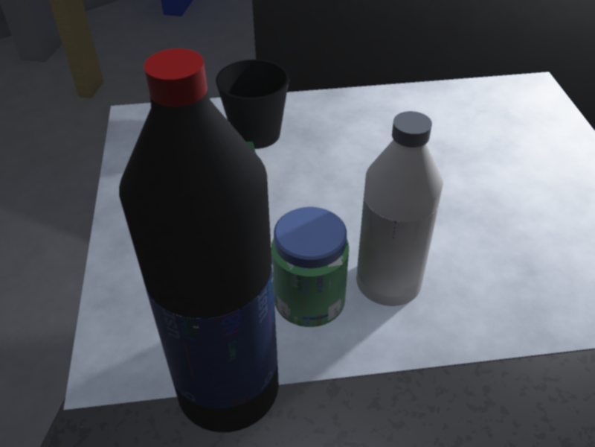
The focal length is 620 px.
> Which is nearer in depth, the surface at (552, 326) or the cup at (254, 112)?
the surface at (552, 326)
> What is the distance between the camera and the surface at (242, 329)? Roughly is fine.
approximately 0.41 m
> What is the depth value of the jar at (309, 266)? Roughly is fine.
approximately 0.51 m
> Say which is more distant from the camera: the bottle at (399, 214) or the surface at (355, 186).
the surface at (355, 186)
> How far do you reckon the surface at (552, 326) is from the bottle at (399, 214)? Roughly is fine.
approximately 0.20 m
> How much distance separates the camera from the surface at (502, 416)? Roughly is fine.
approximately 0.51 m
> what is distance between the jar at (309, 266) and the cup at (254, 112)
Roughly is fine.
approximately 0.27 m
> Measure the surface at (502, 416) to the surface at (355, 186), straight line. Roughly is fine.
approximately 0.30 m
